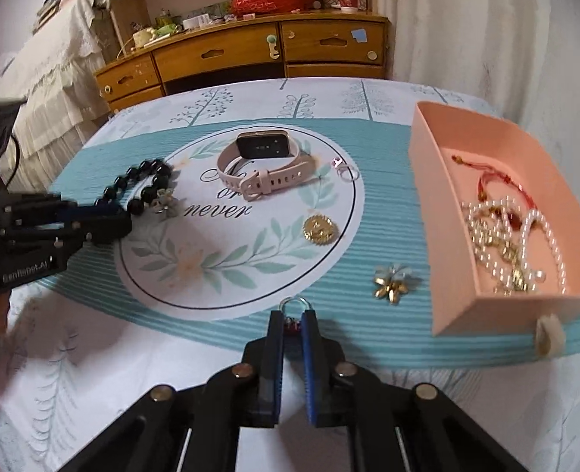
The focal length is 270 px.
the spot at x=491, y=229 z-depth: 5.6 inches.
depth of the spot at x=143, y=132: 12.0 inches.
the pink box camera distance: 3.9 inches.
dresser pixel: x=243, y=56
